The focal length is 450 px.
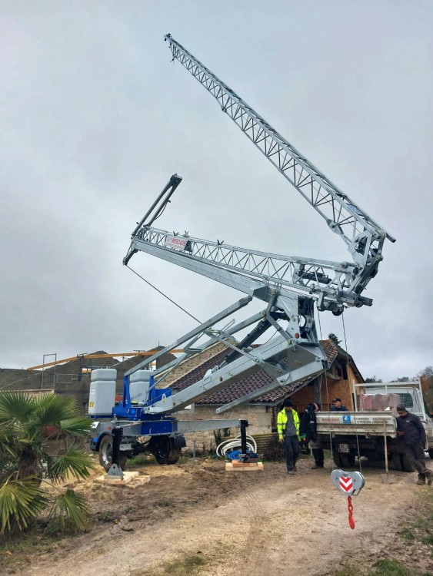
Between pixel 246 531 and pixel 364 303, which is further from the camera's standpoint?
pixel 364 303

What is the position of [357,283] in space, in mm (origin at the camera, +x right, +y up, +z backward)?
(3284, 117, -10391)

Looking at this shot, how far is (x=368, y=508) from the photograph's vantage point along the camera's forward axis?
784cm

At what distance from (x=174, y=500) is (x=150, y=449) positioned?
6006 millimetres

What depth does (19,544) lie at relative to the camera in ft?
21.3

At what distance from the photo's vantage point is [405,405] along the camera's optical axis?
51.8ft

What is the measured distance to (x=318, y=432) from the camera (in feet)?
39.6

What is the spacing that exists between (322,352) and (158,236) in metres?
7.76

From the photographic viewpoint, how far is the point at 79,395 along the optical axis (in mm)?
30969

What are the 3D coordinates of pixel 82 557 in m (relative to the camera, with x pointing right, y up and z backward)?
(-1.77, -3.58, -5.90)

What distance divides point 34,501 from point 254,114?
14028 millimetres

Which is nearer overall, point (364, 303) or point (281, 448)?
point (364, 303)

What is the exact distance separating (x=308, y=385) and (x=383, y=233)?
1212 cm

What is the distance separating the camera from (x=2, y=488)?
6523 mm

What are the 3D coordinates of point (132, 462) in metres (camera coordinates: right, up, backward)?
(-2.93, -6.11, -15.55)

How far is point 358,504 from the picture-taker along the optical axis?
809cm

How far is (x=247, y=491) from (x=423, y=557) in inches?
184

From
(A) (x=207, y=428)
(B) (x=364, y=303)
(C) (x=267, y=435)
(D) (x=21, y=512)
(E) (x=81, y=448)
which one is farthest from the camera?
(C) (x=267, y=435)

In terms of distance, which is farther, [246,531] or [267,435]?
[267,435]

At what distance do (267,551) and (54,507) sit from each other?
134 inches

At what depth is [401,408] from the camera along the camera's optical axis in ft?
34.7

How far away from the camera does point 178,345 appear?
12594 millimetres

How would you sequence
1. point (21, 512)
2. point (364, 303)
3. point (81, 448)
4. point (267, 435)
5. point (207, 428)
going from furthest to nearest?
1. point (267, 435)
2. point (207, 428)
3. point (364, 303)
4. point (81, 448)
5. point (21, 512)
